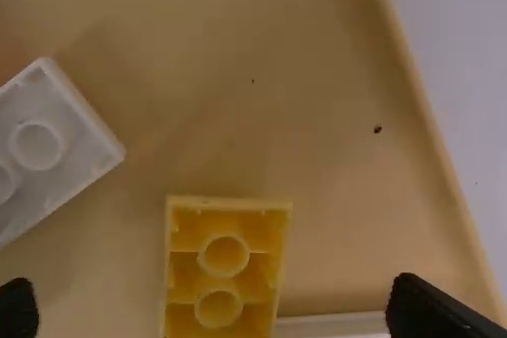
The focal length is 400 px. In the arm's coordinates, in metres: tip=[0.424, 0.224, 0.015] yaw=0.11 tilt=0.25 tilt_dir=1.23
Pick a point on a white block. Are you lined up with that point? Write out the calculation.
White block: at (14, 161)
Going straight down, the gripper lands at: (208, 274)
Offset right in the picture ~ -0.050 m
Offset up in the picture ~ 0.030 m
Picture right, in the arm's axes = (cos(yaw), sin(yaw)) = (cos(0.11), sin(0.11)) = (0.994, 0.110)
Picture up, in the arm's axes = (-sin(yaw), cos(yaw)) = (-0.110, 0.994)
Move = offset right * picture right + offset up * picture up = -0.050 * (0.994, 0.110) + 0.030 * (-0.110, 0.994) = (-0.053, 0.024) m
Target = tip + move = (0.424, 0.224) + (-0.053, 0.024) = (0.371, 0.248) m
Length of the move = sqrt((-0.053)**2 + 0.024**2) = 0.058 m
Lined up (within 0.02 m)? 0.058 >= 0.02, so no
